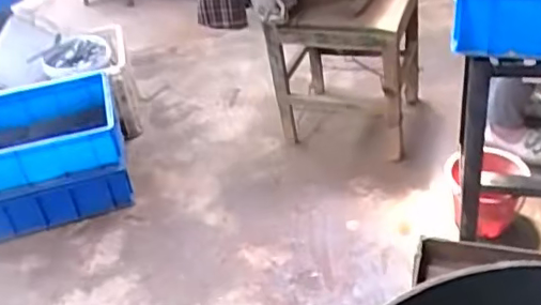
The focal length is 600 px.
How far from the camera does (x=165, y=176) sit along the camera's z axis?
2279 millimetres

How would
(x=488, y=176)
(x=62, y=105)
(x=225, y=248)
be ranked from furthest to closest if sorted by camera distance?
(x=62, y=105) → (x=225, y=248) → (x=488, y=176)

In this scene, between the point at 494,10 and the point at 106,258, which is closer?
the point at 494,10

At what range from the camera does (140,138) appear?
7.732 ft

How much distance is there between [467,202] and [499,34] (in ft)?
1.355

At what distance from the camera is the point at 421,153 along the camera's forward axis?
6.643ft

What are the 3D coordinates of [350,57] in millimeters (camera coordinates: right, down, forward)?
(304, -362, 2238)

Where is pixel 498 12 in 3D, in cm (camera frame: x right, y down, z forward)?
(39.8, -24.4, 99.9)

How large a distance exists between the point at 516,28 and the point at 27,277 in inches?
60.82

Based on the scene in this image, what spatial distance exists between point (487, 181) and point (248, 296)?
68.3 cm

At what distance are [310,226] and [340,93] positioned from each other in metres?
0.787

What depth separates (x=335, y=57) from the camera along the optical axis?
228.1cm

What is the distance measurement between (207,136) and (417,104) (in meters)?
0.805

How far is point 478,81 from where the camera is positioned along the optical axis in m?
1.130

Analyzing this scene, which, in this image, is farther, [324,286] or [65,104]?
[65,104]

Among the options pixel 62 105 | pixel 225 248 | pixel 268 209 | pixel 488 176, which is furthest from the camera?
pixel 62 105

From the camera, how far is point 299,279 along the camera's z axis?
1.620 m

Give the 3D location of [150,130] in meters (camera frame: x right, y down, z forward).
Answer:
(-0.464, -0.090, 2.382)

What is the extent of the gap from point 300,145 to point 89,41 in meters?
0.904

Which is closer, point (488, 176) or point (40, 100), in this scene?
point (488, 176)

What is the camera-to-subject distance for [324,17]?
1.806 metres

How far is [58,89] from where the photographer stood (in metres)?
2.123

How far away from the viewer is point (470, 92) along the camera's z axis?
1.158 m
